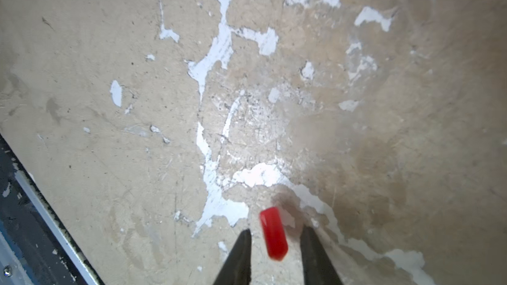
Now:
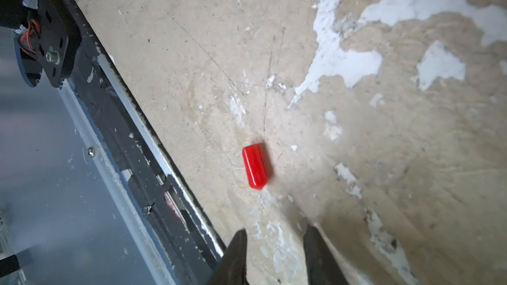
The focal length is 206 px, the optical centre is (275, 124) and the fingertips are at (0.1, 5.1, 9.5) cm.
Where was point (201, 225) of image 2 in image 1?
out of view
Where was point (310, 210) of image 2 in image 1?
out of view
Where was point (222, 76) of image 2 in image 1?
[139, 206]
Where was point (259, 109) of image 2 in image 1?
[170, 236]
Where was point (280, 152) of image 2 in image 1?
[190, 272]
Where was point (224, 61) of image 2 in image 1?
[139, 195]
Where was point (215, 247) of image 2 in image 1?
out of view
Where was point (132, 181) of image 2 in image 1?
out of view
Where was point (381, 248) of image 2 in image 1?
out of view
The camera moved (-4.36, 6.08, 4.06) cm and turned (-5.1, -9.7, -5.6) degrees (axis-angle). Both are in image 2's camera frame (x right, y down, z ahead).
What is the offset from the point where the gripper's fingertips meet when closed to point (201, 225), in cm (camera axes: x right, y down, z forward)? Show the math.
In image 1: out of view, so can't triangulate
Depth by eye ≈ 15.1 cm
Right of the camera ≈ -5.4 cm
Down from the camera ≈ 6.9 cm
From the fingertips = (right, down, depth) - fingertips = (-5.4, 6.9, 15.1) - (0.1, 5.1, 9.5) = (-5.5, 1.8, 5.6) cm
Between the fingers? no
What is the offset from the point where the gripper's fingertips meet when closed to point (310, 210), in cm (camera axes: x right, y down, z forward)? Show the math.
In image 1: out of view, so can't triangulate
Depth by eye ≈ 11.0 cm
Right of the camera ≈ 1.9 cm
Down from the camera ≈ 4.3 cm
From the fingertips = (right, down, depth) - fingertips = (1.9, 4.3, 11.0) - (0.1, 5.1, 9.5) = (1.8, -0.8, 1.5) cm
Between the fingers? no
